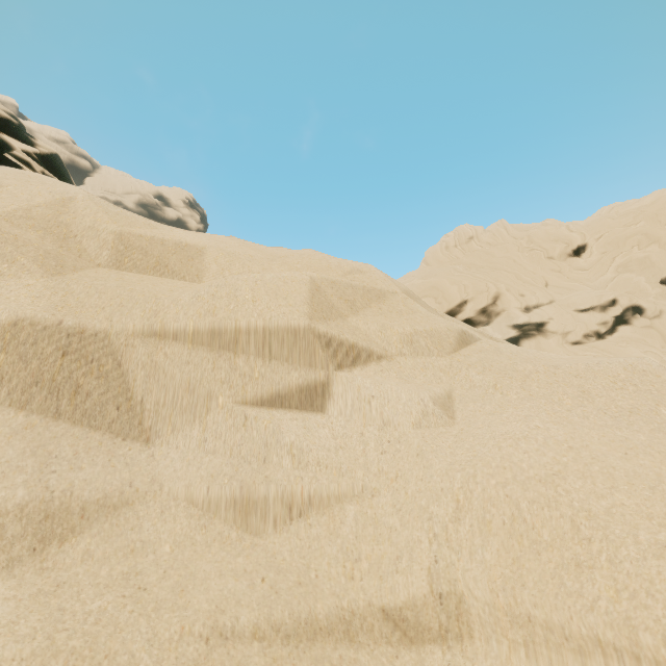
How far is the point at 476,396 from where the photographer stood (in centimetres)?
106

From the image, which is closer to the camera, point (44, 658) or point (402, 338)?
point (44, 658)

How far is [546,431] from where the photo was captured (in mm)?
849

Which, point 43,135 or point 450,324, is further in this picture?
point 43,135

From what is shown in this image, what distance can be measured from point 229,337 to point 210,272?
59cm

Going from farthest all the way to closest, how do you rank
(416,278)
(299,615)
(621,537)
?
(416,278)
(299,615)
(621,537)

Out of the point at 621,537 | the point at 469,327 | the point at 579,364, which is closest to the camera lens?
the point at 621,537

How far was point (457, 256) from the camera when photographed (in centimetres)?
4691

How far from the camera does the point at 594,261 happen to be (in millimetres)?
39094

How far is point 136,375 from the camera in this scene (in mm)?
962

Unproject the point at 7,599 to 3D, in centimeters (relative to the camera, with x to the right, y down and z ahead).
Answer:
(-57, 47, 58)

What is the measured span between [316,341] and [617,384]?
94cm

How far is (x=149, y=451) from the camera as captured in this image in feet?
2.88

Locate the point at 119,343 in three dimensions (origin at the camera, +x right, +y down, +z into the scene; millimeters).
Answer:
(-636, 33, 991)

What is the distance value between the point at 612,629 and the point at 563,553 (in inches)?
4.5

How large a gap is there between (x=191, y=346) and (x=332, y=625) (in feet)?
2.57

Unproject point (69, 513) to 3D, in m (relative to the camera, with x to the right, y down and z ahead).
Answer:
(-0.57, 0.39, 0.71)

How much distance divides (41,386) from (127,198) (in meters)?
85.2

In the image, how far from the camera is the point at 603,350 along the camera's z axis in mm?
30969

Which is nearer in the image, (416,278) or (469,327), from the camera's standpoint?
(469,327)

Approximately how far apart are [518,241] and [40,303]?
2025 inches

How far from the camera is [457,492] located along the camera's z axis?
2.51ft

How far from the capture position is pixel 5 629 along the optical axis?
1.76 feet
